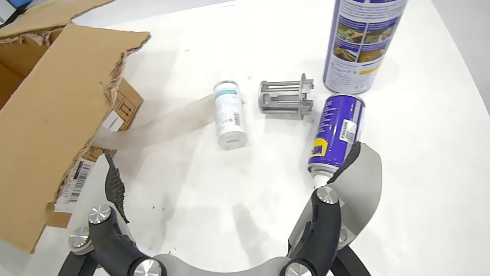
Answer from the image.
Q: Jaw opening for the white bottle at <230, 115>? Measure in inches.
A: 1.6
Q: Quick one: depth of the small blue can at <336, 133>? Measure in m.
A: 0.214
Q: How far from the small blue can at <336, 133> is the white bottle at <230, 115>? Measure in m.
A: 0.131
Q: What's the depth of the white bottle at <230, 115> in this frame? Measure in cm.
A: 27.9
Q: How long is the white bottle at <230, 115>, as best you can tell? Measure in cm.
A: 10.0
